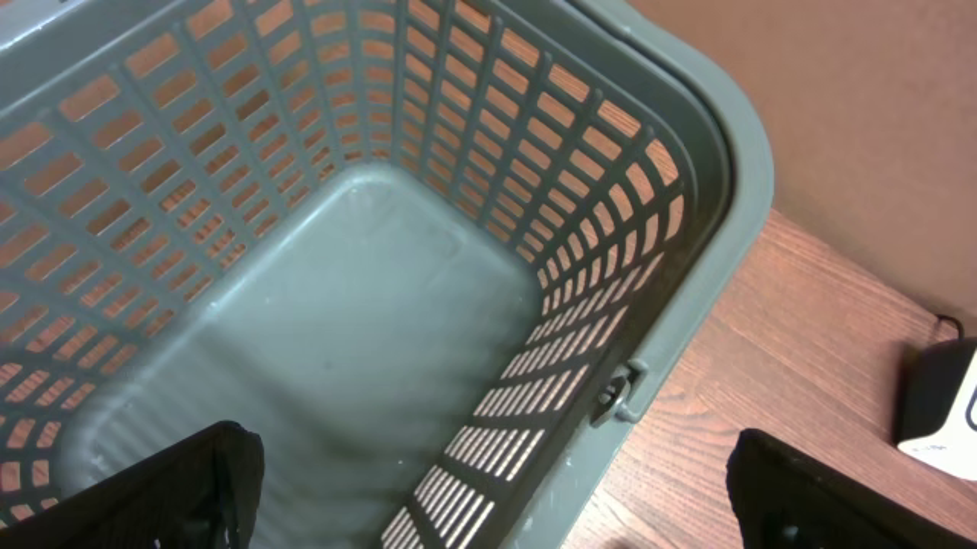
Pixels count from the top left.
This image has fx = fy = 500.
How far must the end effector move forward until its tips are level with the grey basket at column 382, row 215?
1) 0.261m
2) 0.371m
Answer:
2)
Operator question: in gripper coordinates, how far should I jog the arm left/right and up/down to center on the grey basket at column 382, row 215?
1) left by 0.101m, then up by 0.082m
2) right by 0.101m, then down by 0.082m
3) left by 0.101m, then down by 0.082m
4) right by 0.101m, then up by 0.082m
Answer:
3)
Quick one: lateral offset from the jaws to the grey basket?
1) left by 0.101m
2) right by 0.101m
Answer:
1)
